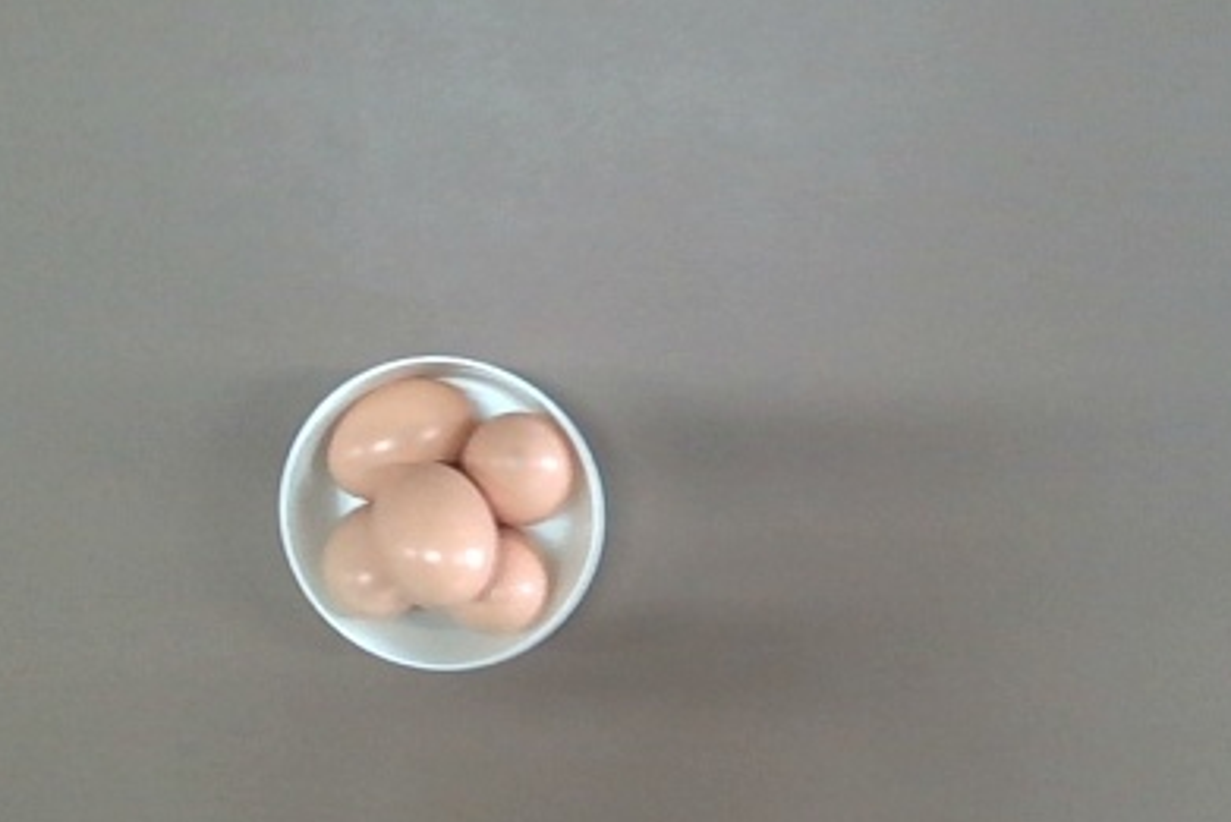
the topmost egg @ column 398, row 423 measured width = 31 mm
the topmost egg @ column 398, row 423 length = 57 mm
